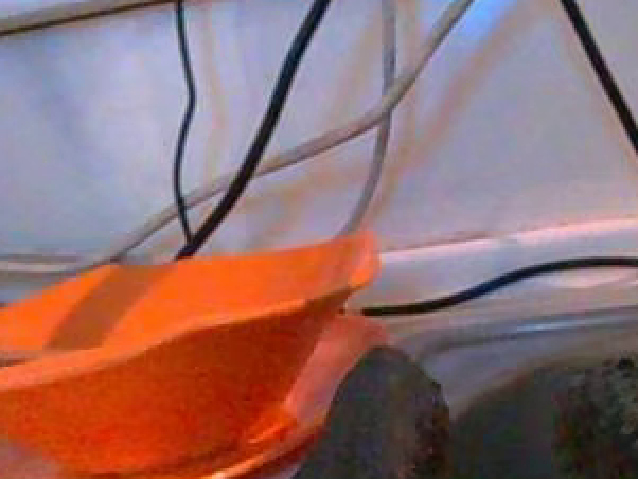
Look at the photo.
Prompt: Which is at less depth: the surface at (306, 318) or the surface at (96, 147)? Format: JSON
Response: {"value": "surface at (306, 318)"}

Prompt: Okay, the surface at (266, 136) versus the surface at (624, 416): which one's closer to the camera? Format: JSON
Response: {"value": "surface at (624, 416)"}

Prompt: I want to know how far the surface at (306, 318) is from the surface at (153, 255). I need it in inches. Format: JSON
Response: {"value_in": 10.2}

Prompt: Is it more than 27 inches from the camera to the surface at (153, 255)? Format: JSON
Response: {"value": false}

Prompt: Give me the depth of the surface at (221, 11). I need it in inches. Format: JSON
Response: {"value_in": 20.4}

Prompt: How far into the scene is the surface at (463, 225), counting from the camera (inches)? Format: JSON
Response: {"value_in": 19.7}

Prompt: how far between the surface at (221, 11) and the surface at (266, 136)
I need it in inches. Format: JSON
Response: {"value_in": 4.4}

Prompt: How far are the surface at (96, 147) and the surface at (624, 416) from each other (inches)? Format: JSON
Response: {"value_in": 19.8}

